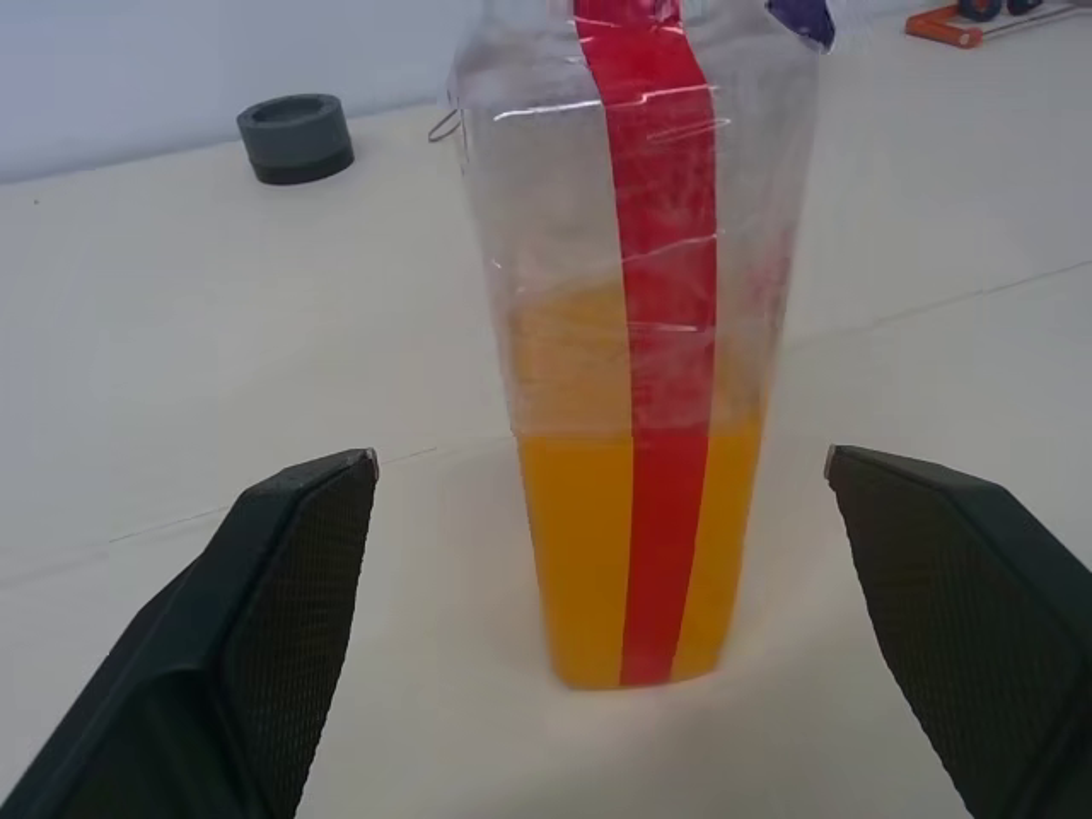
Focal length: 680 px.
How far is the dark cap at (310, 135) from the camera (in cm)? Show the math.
Physical size ≈ 6.0 cm
Endpoints: (248, 151), (347, 126)
Size in the image = √((347 − 248)² + (151 − 126)²) = 102 px
Distance from the camera = focal length × physical size ÷ size in the image = 680 × 6.0 ÷ 102 = 40.0 cm
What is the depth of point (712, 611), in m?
0.14
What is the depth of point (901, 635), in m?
0.08
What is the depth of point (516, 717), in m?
0.15
